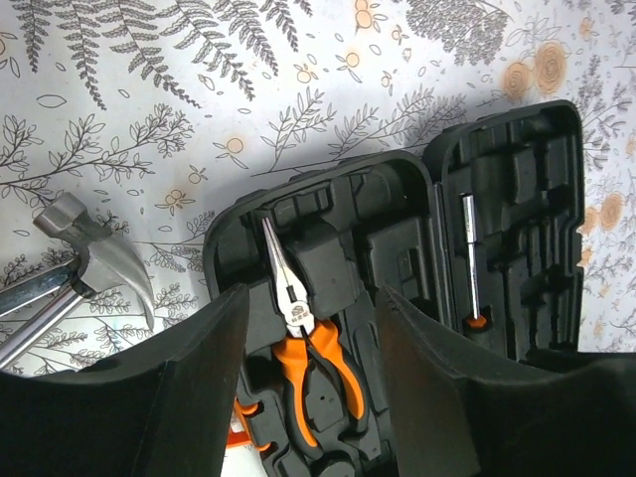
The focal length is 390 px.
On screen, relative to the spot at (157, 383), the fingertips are higher.
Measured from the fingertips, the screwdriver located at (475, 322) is 7.6 inches away.
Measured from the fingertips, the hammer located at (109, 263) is 3.8 inches away.
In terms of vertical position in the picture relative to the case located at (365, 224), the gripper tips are further down.
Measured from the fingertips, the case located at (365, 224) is 3.9 inches away.
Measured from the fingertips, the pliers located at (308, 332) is 3.3 inches away.
